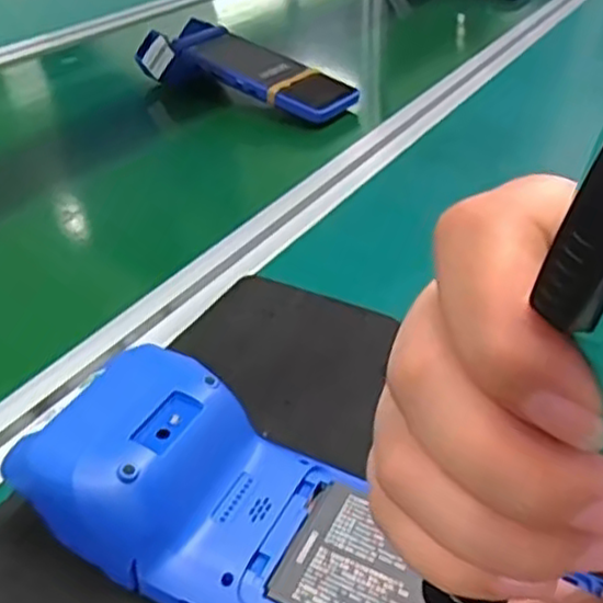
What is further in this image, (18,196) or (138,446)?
(18,196)

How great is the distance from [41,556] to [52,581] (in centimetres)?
1.2

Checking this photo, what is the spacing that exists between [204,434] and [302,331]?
142 mm

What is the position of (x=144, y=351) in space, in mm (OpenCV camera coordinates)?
(-67, 21, 321)

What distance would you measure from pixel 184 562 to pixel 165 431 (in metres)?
0.05

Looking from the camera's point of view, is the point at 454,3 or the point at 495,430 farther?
the point at 454,3

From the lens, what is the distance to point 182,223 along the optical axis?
0.79 metres

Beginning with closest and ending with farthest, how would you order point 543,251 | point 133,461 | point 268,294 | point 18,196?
point 543,251 < point 133,461 < point 268,294 < point 18,196

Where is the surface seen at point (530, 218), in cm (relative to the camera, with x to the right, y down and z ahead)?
(4.1, -1.5, 13.5)

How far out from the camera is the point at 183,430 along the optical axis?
0.29 metres

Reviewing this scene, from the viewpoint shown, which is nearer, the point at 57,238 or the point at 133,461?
the point at 133,461

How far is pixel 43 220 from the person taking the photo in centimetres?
68.8

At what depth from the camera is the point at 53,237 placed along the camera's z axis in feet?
2.26

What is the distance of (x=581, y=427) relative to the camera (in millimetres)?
132

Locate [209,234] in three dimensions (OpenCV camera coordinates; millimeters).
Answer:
(-96, -71, 791)

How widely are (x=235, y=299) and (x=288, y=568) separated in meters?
0.20

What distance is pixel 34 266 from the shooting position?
2.183 feet

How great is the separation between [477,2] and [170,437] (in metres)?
1.06

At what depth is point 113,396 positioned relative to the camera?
0.30 meters

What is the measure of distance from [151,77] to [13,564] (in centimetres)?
56.3

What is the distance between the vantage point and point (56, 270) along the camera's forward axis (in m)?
0.68

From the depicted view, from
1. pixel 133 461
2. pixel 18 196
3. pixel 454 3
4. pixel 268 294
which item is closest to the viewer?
pixel 133 461

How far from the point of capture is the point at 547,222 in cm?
13.5
